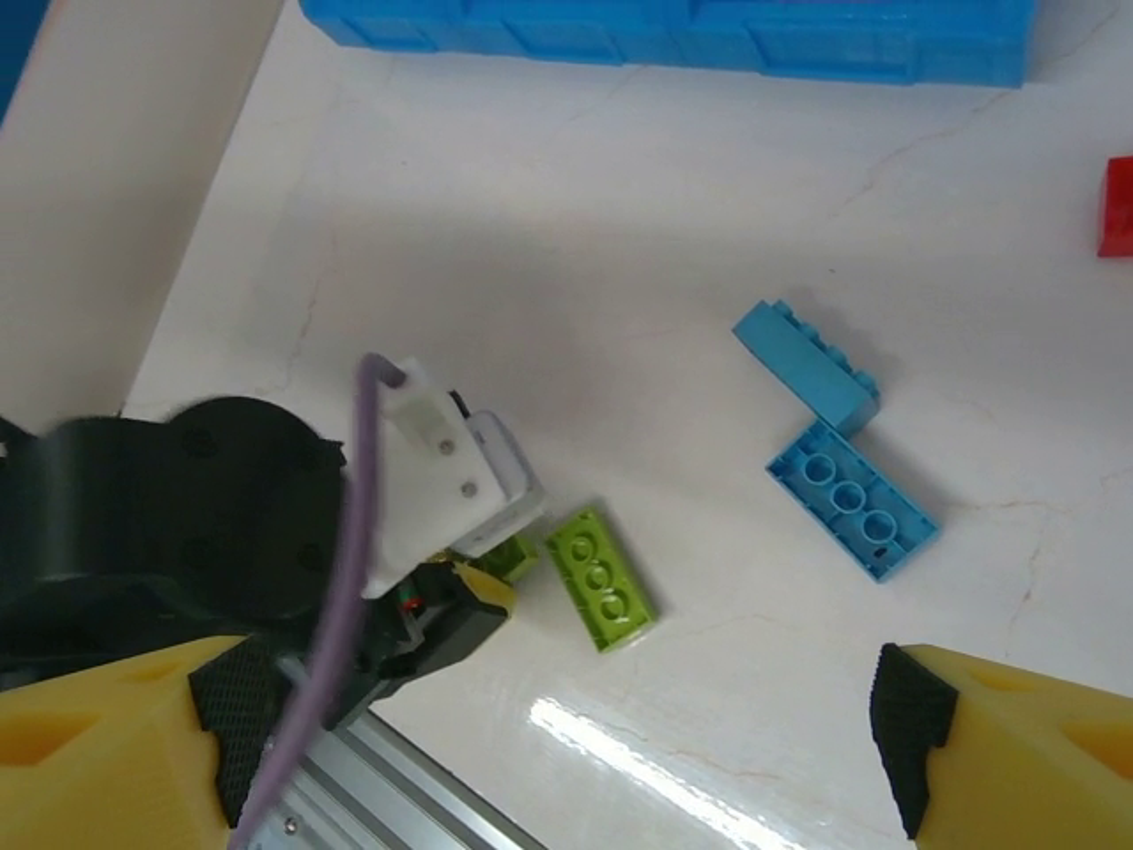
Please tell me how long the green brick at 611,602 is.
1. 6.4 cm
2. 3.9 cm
1. 6.4 cm
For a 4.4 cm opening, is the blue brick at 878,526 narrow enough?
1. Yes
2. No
1. Yes
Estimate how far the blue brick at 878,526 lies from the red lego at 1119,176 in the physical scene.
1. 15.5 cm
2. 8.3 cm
1. 15.5 cm
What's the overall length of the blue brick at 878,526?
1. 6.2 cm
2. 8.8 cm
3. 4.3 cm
1. 6.2 cm
